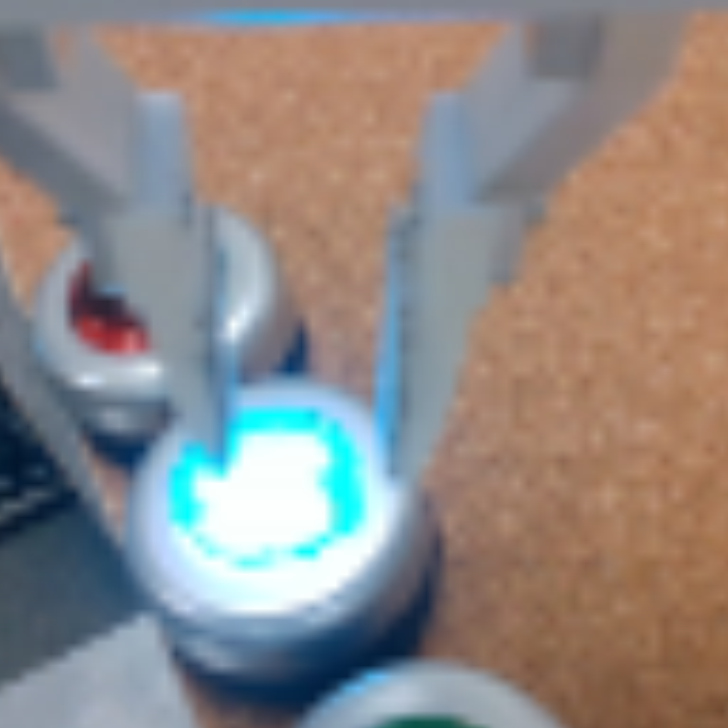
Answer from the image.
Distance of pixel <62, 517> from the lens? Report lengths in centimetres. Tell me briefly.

The distance between the lens and pixel <62, 517> is 172.5 cm.

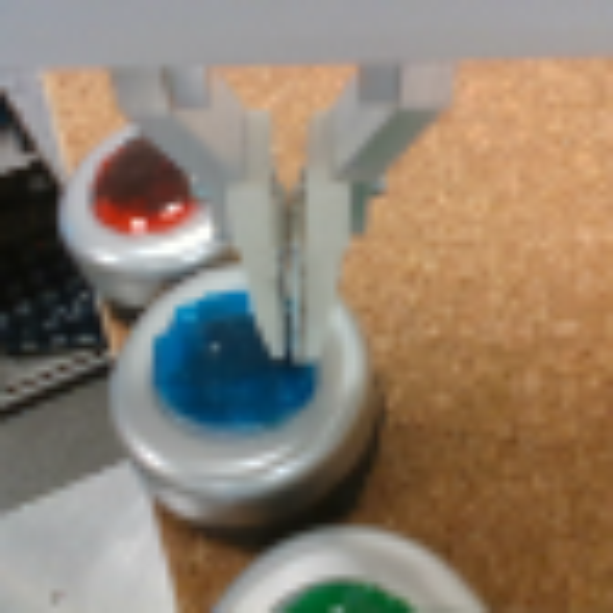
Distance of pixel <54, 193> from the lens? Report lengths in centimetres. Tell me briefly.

The distance between the lens and pixel <54, 193> is 156.5 cm.

